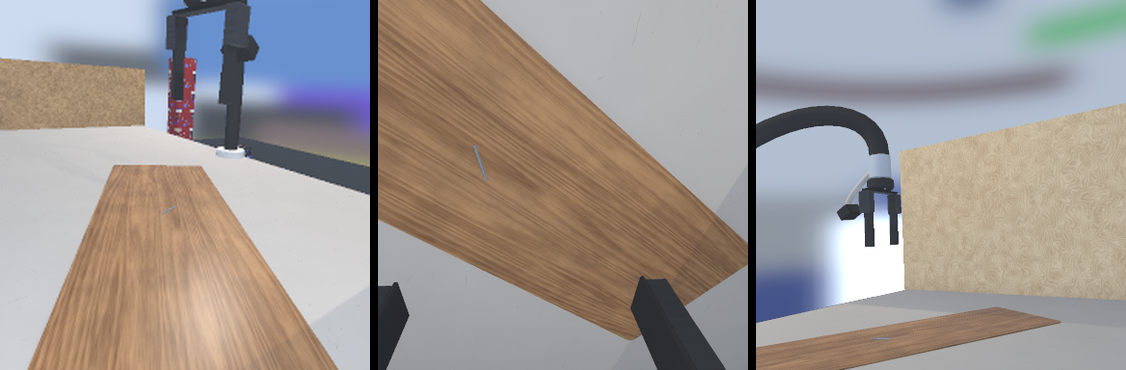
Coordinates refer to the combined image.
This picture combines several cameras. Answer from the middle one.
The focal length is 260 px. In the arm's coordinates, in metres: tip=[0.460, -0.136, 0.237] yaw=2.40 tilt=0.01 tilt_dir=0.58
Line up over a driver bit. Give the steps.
Driver bit: pixel (480, 162)
Spot straight below the gripper: (521, 147)
Offset right in the image ~ -0.041 m
Offset up in the image ~ -0.014 m
Image right, in the arm's axes = (cos(yaw), sin(yaw)) = (cos(2.40), sin(2.40)) = (-0.737, 0.675)
Image up, in the arm's axes = (-sin(yaw), cos(yaw)) = (-0.675, -0.737)
Move = offset right * image right + offset up * image up = -0.041 * (-0.737, 0.675) + (-0.014) * (-0.675, -0.737) = (0.040, -0.017) m
New position = tip + move = (0.460, -0.136) + (0.040, -0.017) = (0.500, -0.153) m
Length of the move = sqrt(0.040**2 + (-0.017)**2) = 0.043 m
Lined up before the move (within 0.02 m)? 0.043 >= 0.02, so no
